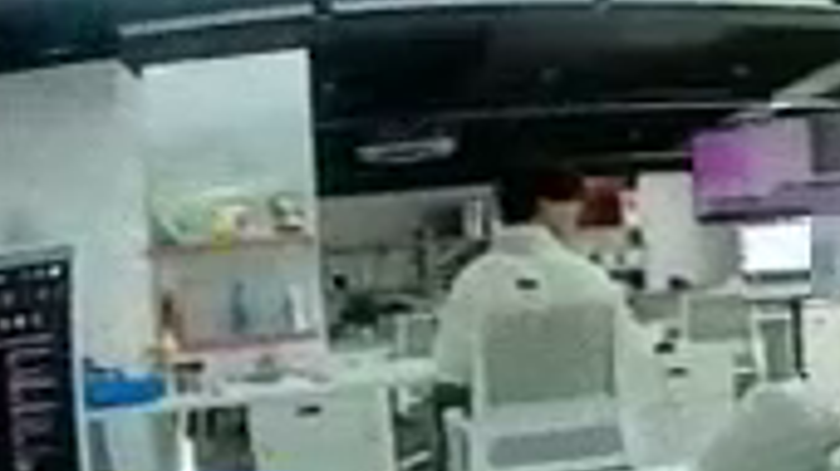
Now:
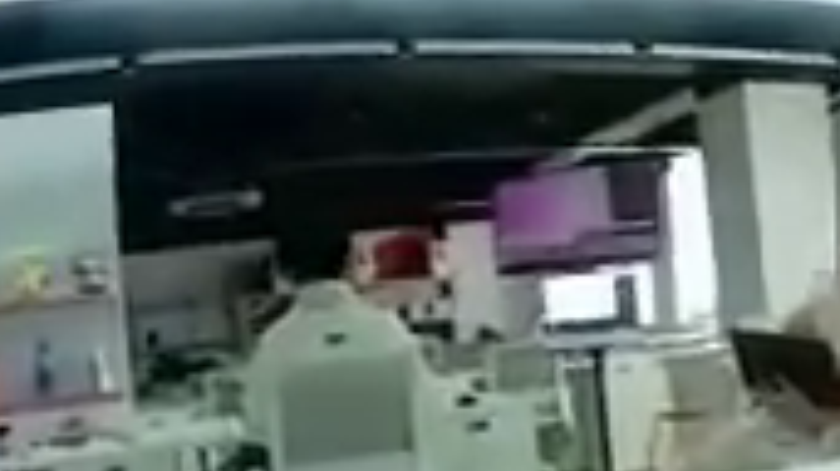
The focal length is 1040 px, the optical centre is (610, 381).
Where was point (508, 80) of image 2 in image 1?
[704, 32]
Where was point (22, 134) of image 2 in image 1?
[215, 80]
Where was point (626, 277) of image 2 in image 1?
[823, 229]
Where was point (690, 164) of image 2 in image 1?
out of view
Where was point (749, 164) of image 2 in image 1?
out of view
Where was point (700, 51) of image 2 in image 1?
out of view
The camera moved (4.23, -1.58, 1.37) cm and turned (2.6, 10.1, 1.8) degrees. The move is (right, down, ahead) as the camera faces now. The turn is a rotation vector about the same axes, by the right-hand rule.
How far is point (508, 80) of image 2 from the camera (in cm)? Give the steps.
Match in image 1: (704, 32)
Lens distortion: too large to triangulate
Estimated depth ≈ 602.3 cm
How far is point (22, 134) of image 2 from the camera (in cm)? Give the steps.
Match in image 1: (215, 80)
Lens distortion: too large to triangulate
Estimated depth ≈ 366.7 cm
